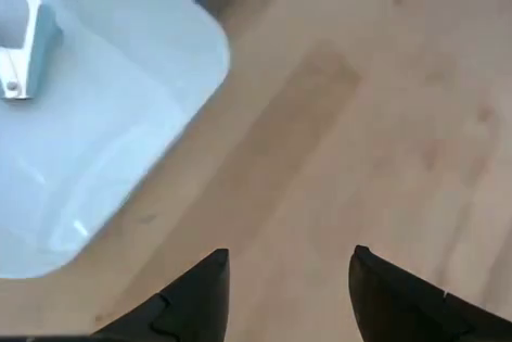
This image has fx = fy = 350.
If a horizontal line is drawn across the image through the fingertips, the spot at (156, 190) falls above it.
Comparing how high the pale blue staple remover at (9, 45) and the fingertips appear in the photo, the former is higher.
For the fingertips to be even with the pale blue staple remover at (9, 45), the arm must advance 12.5cm.
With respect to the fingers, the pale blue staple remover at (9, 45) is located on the left.
